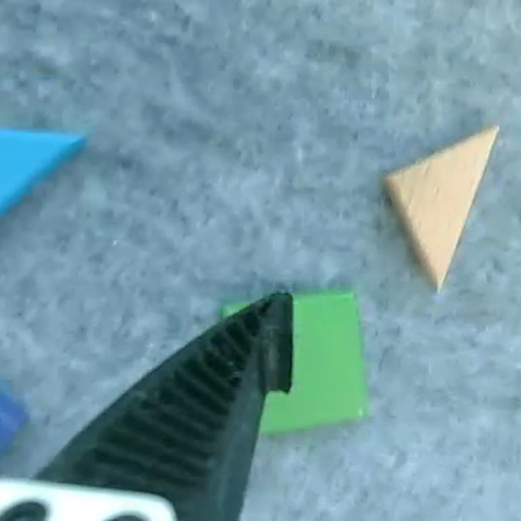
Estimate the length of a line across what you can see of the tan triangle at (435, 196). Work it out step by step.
Physical span ≈ 2.5 cm
Endpoints: (384, 178), (470, 209)
Span in pixels = sqrt((470 - 384)^2 + (209 - 178)^2) = 91 px
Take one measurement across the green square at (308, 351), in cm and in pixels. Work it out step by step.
Physical span ≈ 3.6 cm
Endpoints: (304, 291), (315, 425)
Span in pixels = sqrt((315 - 304)^2 + (425 - 291)^2) = 134 px
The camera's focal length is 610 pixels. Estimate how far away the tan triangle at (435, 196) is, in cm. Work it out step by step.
Depth = focal length * physical span / span in pixels = 610 * 2.5 / 91 = 16.8 cm
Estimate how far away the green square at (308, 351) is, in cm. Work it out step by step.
Depth = focal length * physical span / span in pixels = 610 * 3.6 / 134 = 16.4 cm
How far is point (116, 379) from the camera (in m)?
0.165
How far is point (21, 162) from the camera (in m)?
0.151
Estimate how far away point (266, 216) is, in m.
0.169
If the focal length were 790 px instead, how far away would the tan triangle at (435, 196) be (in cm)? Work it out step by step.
Depth = focal length * physical span / span in pixels = 790 * 2.5 / 91 = 21.7 cm
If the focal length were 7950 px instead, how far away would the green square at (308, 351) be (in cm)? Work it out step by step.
Depth = focal length * physical span / span in pixels = 7950 * 3.6 / 134 = 213.6 cm
